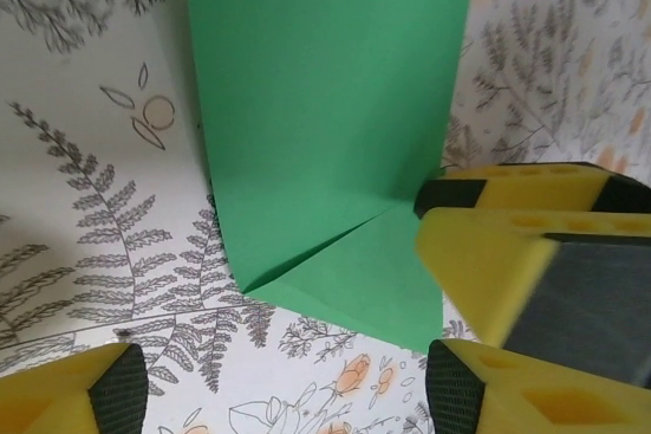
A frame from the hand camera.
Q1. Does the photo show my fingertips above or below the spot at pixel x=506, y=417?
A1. Above.

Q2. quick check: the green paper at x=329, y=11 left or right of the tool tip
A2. Right.

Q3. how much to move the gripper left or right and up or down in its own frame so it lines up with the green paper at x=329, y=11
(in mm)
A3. Right 11 millimetres and up 62 millimetres.

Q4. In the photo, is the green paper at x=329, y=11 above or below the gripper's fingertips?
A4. Above.

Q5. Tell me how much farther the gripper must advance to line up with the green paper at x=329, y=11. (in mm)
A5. 58 millimetres.

